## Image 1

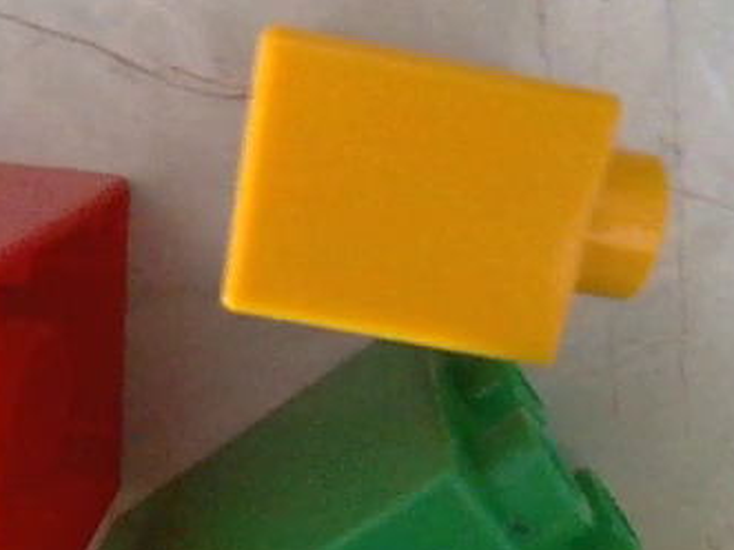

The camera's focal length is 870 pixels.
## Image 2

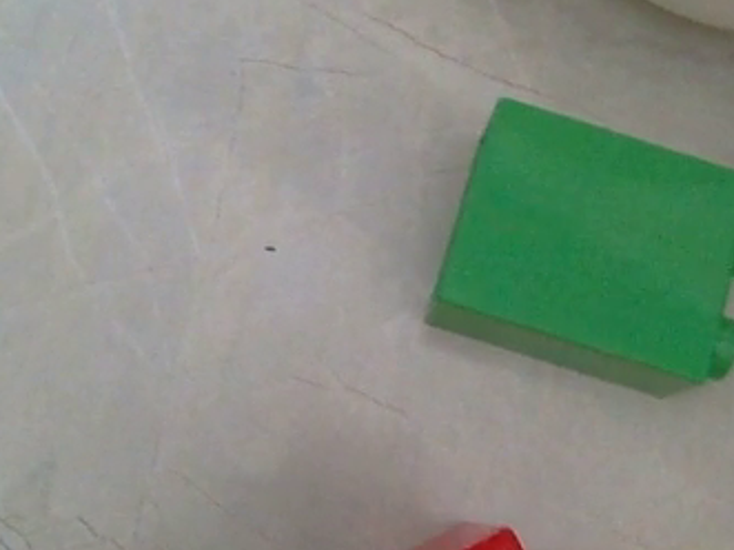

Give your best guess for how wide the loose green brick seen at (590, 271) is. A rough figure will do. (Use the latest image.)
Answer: From the image, the width of the loose green brick seen at (590, 271) is estimated at 39 millimeters.
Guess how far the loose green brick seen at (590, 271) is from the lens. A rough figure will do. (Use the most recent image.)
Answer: The z-distance from the camera to the loose green brick seen at (590, 271) is 119 millimeters.
